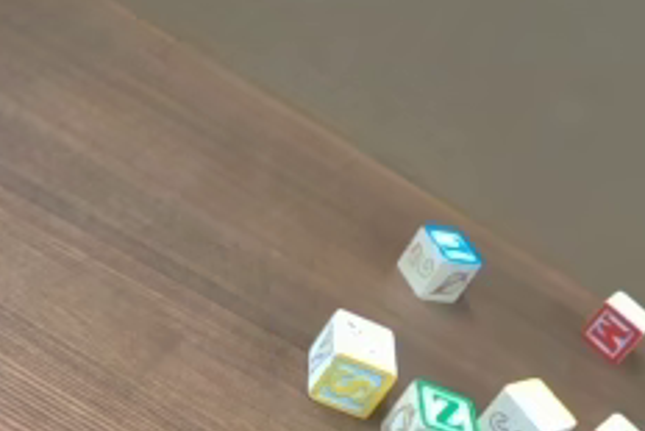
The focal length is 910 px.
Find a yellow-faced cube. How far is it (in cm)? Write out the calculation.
Pixel: (354, 346)
Endpoints: (331, 408), (373, 323)
Apparent span = √((373 − 331)² + (408 − 323)²) = 95 px
Physical span ≈ 4.1 cm
Depth = focal length × physical span / apparent span = 910 × 4.1 / 95 = 39.3 cm
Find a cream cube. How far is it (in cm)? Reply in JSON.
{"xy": [529, 421], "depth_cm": 41.6}
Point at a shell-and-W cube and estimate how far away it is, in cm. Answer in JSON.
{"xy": [429, 426], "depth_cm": 36.9}
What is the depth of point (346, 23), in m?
0.609
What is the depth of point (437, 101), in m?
0.616
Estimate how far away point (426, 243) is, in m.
0.516
